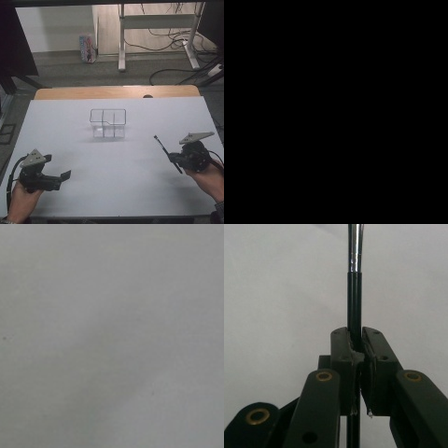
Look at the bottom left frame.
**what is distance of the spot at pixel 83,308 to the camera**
approx. 20.4 centimeters

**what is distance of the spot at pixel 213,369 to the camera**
approx. 20.3 centimeters

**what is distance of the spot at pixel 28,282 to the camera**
approx. 20.4 centimeters

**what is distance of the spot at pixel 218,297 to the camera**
approx. 22.9 centimeters

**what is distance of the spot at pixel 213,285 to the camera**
approx. 23.4 centimeters

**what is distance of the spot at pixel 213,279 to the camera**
approx. 23.7 centimeters

